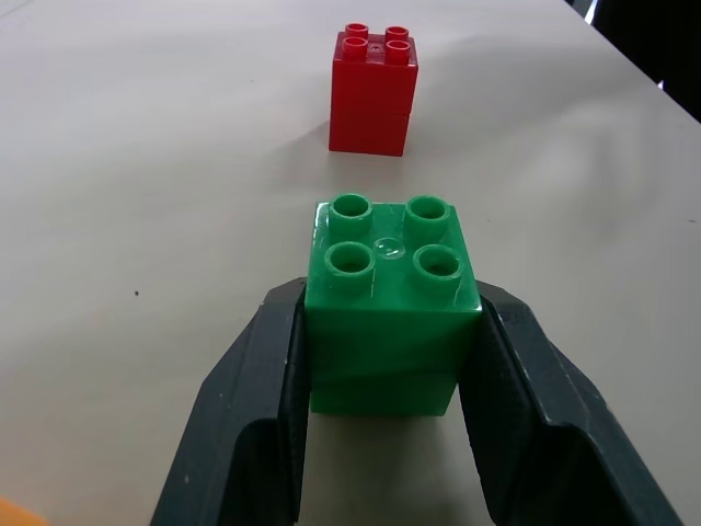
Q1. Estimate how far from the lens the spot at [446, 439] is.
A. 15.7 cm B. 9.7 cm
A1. B

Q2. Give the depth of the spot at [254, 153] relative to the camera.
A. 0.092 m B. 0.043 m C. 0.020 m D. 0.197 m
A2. D

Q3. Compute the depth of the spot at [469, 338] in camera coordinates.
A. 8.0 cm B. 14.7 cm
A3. A

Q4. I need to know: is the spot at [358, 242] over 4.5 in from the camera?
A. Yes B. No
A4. B

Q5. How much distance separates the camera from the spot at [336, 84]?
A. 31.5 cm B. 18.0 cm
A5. B

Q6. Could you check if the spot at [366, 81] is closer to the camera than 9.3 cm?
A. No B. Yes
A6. A

